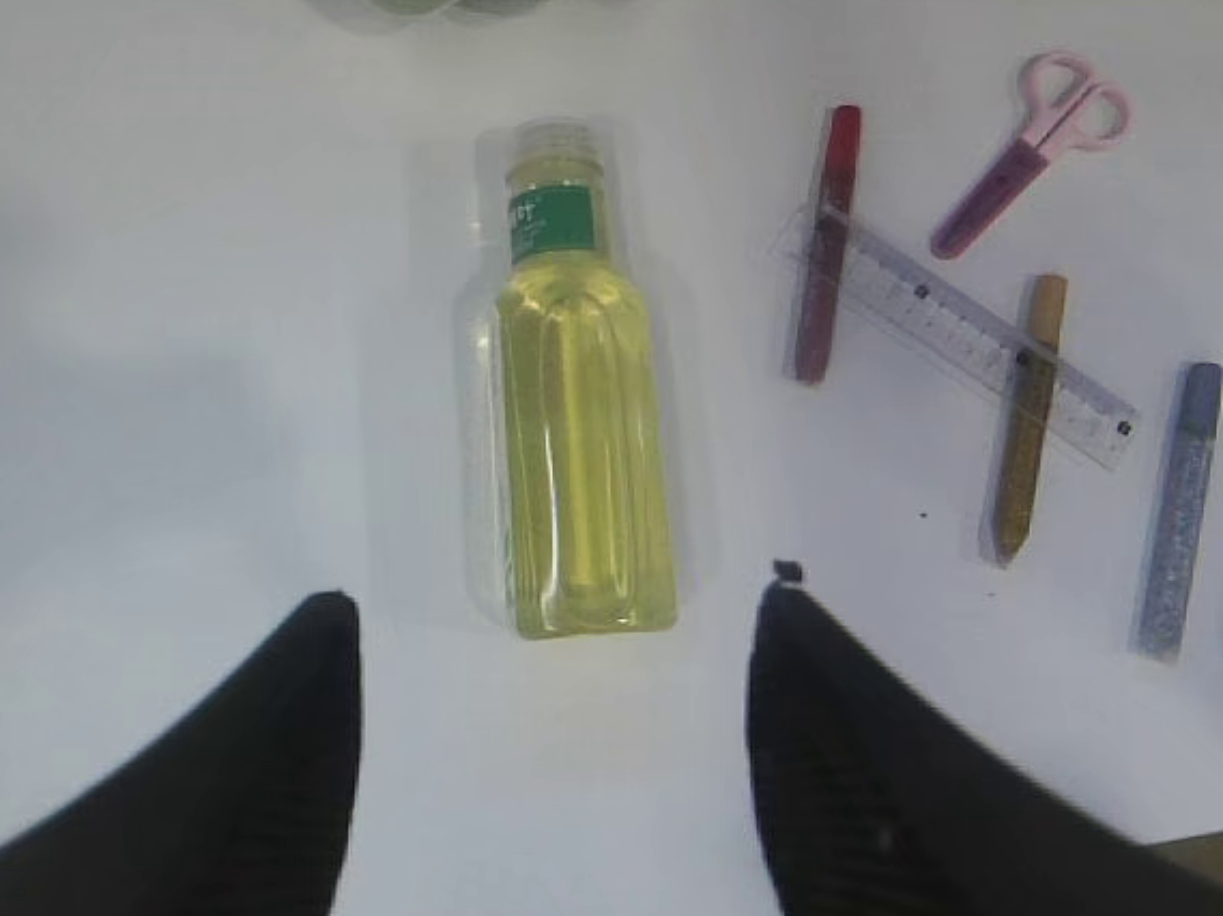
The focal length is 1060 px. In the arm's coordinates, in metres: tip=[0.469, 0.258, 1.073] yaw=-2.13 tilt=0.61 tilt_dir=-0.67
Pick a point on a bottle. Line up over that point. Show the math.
Bottle: pixel (577, 444)
Going straight down, the gripper lands at: (485, 648)
Gap right in the picture: about 0.032 m
Gap up in the picture: about 0.074 m
Picture right, in the arm's axes = (cos(yaw), sin(yaw)) = (cos(-2.13), sin(-2.13)) = (-0.531, -0.848)
Picture up, in the arm's axes = (-sin(yaw), cos(yaw)) = (0.848, -0.531)
Move = gap right * picture right + gap up * picture up = 0.032 * (-0.531, -0.848) + 0.074 * (0.848, -0.531) = (0.046, -0.066) m
Target = tip + move = (0.469, 0.258) + (0.046, -0.066) = (0.515, 0.192) m
Distance to move = sqrt(0.046^2 + (-0.066)^2) = 0.080 m
Lined up before the move (within 0.02 m)? 0.080 >= 0.02, so no
